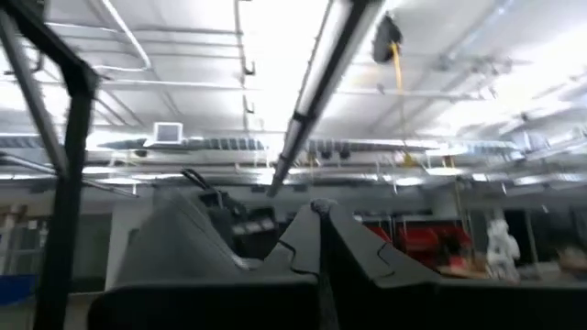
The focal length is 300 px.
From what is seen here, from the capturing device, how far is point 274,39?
2677mm

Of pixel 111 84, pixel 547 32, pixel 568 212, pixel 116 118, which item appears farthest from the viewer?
pixel 568 212

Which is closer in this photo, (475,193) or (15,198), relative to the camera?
(15,198)

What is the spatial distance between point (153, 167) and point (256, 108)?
2.04m

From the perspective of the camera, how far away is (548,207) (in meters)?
4.36

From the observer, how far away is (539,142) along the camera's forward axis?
4.37 m

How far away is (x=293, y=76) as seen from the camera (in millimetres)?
3119

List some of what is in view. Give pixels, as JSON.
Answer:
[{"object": "cloth", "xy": [175, 247]}]

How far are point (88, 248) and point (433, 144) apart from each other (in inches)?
212.08

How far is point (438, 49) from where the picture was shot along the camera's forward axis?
2.85 metres

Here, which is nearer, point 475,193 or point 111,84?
point 111,84

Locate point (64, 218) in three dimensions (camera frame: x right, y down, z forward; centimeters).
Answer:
(-56.7, 12.9, 72.5)

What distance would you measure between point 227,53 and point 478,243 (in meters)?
4.47

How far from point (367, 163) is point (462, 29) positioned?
2637 mm

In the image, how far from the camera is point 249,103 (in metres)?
3.52

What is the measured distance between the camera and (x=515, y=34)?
2689 millimetres

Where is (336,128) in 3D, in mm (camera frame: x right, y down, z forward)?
(574, -517, 4088)

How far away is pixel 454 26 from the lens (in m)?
2.59
